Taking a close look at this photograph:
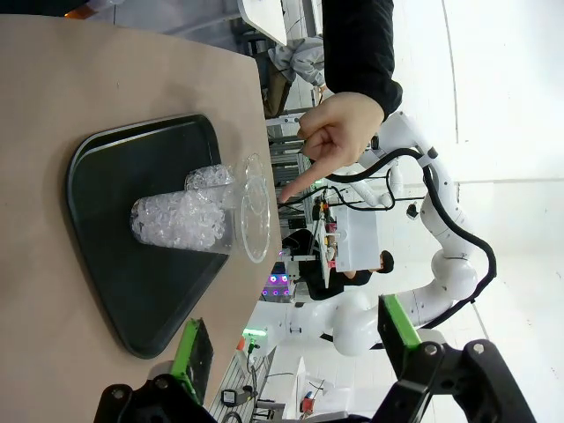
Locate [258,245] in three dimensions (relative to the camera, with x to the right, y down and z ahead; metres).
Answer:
(-0.026, 0.031, 0.347)

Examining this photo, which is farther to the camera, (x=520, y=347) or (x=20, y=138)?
(x=520, y=347)

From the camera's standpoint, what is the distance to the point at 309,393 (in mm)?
1246

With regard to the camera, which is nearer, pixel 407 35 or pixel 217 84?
pixel 217 84

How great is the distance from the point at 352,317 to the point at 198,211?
2.180 feet

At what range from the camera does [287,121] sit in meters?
2.158

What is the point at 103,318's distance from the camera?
28.5cm

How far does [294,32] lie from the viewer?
9.985 ft

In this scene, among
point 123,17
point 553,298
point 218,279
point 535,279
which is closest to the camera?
point 218,279

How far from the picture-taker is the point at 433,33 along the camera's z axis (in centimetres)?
289.1

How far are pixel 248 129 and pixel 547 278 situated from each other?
13.322 feet

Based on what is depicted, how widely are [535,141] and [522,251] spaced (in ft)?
4.955

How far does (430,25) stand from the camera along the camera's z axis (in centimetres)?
286.1

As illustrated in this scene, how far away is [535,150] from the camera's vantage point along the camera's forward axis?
309.4cm

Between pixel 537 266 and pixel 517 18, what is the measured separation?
312.9cm

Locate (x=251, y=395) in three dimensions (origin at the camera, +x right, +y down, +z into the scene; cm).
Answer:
(-9.8, 56.8, 90.5)

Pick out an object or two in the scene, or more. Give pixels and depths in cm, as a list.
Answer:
- taller cup (189,221): 31.3 cm

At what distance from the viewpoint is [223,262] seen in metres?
0.554
